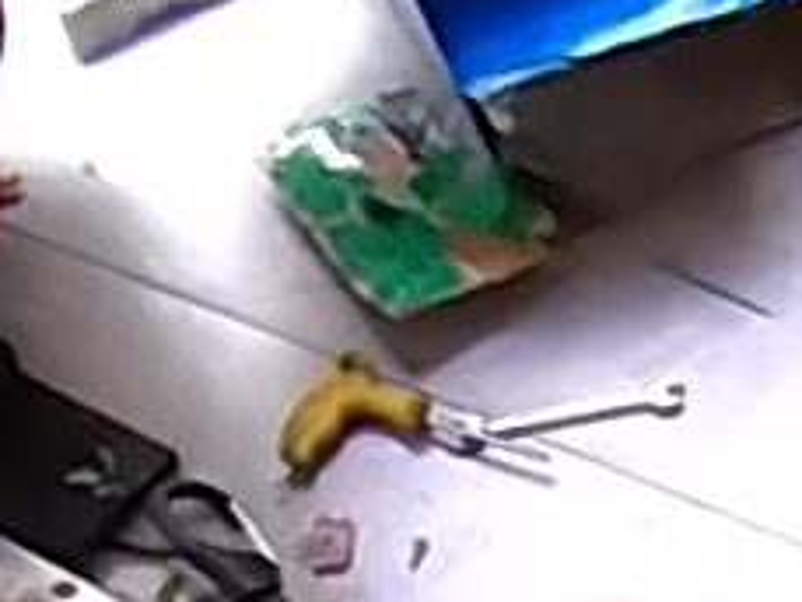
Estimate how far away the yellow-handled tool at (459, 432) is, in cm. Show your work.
Edges: (276, 447), (686, 390)
True span across the line of sight ≈ 20.3 cm
Span in the image = √((686 − 276)² + (447 − 390)²) = 414 px
Focal length ≈ 1990 px
Depth = focal length × true span ÷ span in the image = 1990 × 20.3 ÷ 414 = 97.6 cm
